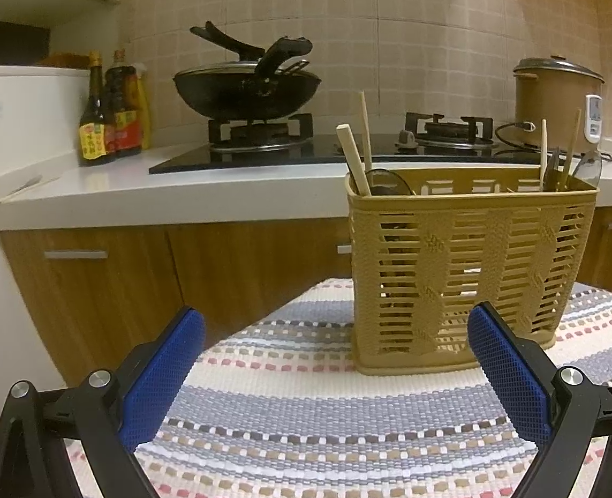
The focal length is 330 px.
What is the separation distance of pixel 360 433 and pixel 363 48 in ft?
3.089

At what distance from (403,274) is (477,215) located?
60 mm

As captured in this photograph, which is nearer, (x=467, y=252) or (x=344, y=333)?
(x=467, y=252)

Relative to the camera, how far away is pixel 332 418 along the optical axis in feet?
0.693

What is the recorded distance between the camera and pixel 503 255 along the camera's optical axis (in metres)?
0.188

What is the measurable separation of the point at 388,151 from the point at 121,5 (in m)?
0.979

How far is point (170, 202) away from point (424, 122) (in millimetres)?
554

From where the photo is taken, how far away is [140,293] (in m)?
0.462

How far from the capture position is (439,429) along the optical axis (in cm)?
18.7

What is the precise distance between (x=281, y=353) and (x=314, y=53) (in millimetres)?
846

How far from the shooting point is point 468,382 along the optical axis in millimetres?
219

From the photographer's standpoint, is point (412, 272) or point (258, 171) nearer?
point (412, 272)

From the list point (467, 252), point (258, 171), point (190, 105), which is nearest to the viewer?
point (467, 252)

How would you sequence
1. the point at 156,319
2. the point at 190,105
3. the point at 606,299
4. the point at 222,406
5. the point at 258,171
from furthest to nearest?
the point at 190,105 → the point at 156,319 → the point at 258,171 → the point at 606,299 → the point at 222,406

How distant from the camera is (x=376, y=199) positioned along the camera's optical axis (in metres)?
0.183

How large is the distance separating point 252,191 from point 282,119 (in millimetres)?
349

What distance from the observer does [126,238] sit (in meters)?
0.421

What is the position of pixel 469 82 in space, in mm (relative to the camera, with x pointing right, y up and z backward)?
(505, 515, -841)

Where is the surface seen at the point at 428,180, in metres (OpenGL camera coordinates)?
(0.096, 0.053, -0.242)

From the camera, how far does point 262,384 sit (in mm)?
246

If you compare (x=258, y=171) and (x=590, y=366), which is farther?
(x=258, y=171)

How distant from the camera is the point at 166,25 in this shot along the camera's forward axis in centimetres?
77.2

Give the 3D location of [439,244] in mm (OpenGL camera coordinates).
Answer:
(81, 2, -189)
